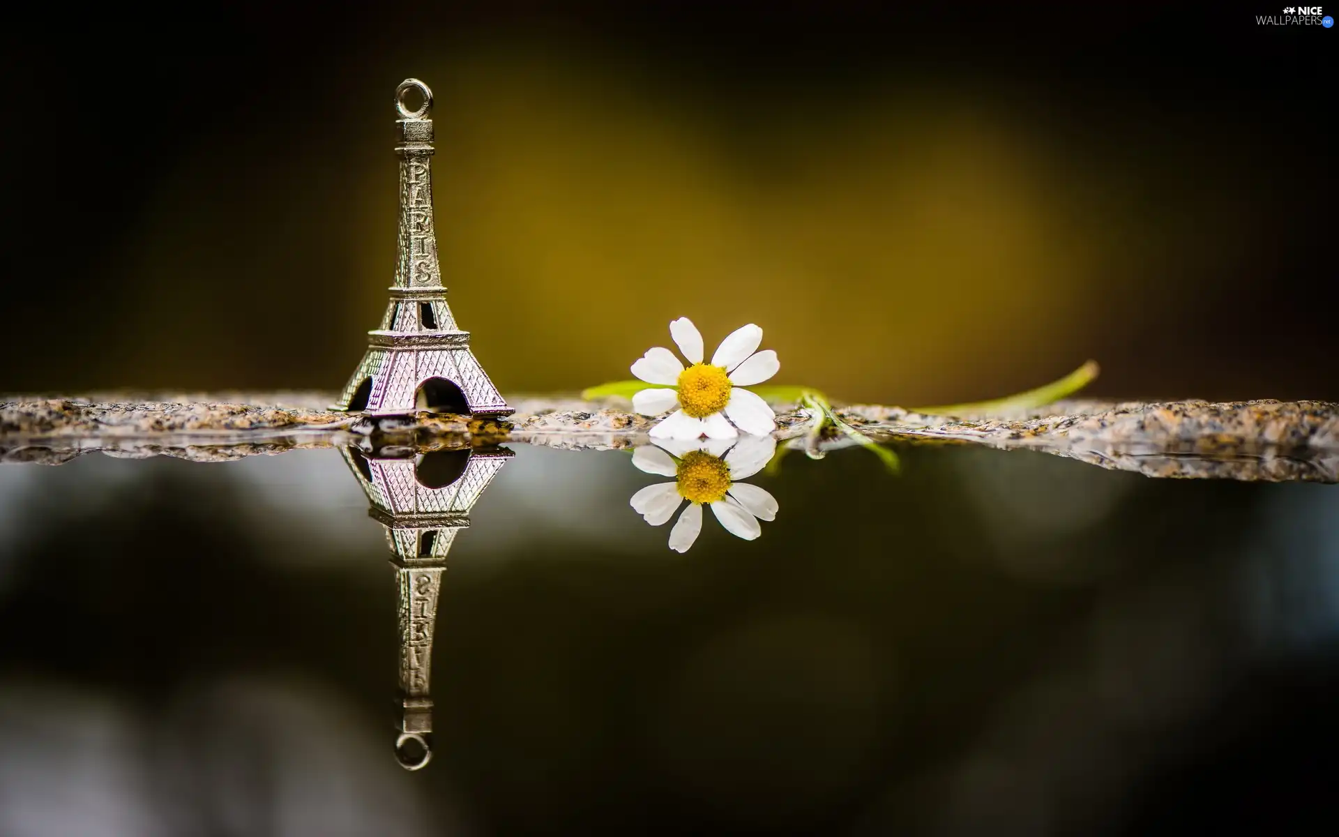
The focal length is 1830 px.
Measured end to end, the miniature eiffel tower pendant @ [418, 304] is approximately 2.0 in.
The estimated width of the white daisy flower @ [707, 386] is 0.8 in.
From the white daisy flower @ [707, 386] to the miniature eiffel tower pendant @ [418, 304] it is 2.0 in.
